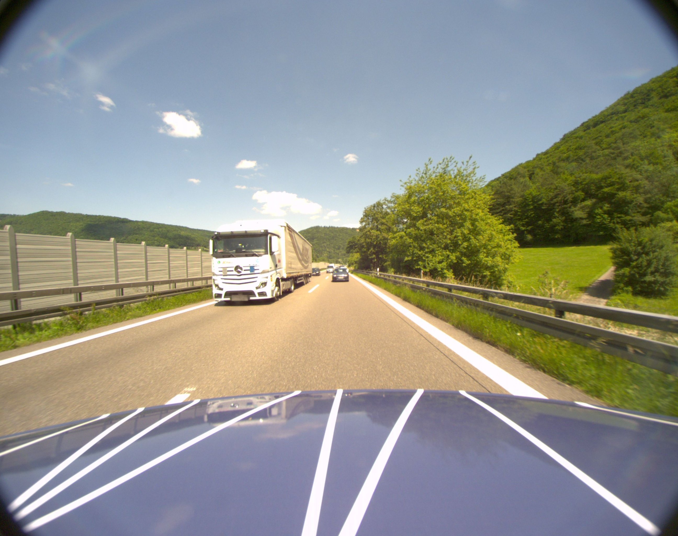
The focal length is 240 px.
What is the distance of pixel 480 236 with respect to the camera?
725 inches

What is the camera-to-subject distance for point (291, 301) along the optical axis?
11.8 m

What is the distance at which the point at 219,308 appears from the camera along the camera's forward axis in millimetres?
10181

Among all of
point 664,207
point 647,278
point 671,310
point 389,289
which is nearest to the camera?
point 389,289

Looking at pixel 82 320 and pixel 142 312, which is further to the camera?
pixel 142 312

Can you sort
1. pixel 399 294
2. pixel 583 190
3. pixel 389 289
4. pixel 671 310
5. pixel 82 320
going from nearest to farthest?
pixel 82 320 → pixel 399 294 → pixel 389 289 → pixel 671 310 → pixel 583 190

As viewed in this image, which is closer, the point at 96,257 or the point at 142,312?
the point at 142,312

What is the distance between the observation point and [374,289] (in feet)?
55.5

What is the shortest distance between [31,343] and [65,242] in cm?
772

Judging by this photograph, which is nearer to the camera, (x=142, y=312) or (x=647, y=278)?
(x=142, y=312)

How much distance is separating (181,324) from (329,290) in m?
10.2

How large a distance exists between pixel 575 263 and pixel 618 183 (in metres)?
42.1

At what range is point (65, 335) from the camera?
6067 mm

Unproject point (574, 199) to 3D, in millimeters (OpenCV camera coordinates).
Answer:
(76664, -23152, 77990)

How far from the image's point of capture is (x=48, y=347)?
214 inches

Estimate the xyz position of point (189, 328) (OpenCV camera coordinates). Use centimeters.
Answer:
(-441, 167, 696)

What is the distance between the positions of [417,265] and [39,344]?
2043 centimetres

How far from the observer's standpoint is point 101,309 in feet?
24.0

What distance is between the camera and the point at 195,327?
7021mm

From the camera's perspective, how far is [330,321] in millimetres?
7321

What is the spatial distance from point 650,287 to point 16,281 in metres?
51.2

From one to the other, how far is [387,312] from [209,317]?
20.8ft

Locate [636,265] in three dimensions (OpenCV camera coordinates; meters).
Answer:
(34.30, -0.60, 27.63)
